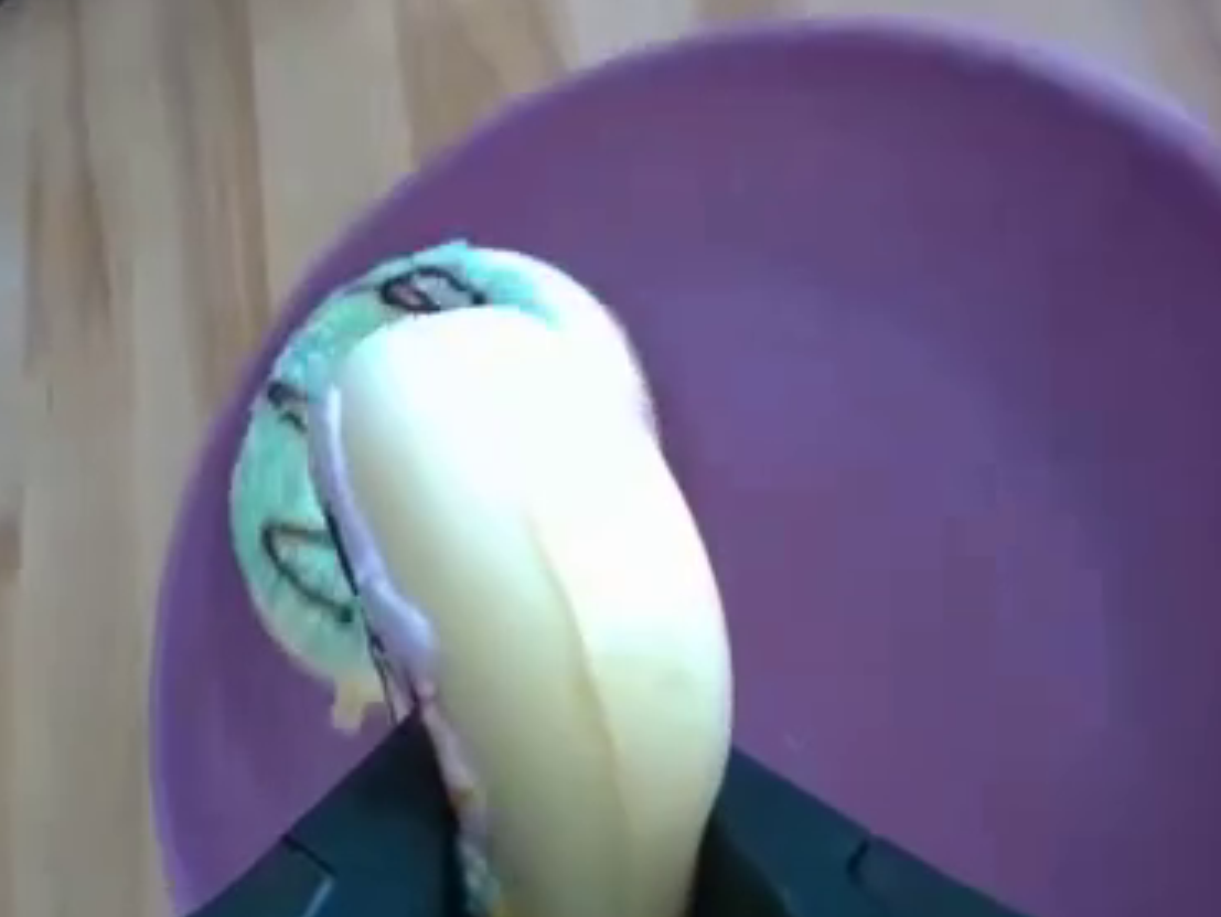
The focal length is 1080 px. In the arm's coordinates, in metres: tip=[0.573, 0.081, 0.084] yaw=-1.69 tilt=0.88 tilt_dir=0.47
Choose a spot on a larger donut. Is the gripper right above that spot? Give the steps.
Larger donut: pixel (517, 716)
Going straight down, the gripper lands at: (791, 835)
Gap right in the picture: about 0.013 m (as if seen from straight overhead; perspective puts the point's pixel left of the landing spot)
Gap up in the picture: about -0.001 m
Picture right, in the arm's axes = (cos(yaw), sin(yaw)) = (cos(-1.69), sin(-1.69)) = (-0.119, -0.993)
Picture up, in the arm's axes = (-sin(yaw), cos(yaw)) = (0.993, -0.119)
Move = gap right * picture right + gap up * picture up = 0.013 * (-0.119, -0.993) + (-0.001) * (0.993, -0.119) = (-0.003, -0.013) m
Target = tip + move = (0.573, 0.081) + (-0.003, -0.013) = (0.570, 0.068) m
Distance to move = sqrt((-0.003)^2 + (-0.013)^2) = 0.013 m
Lined up (within 0.02 m)? 0.013 < 0.02, so yes
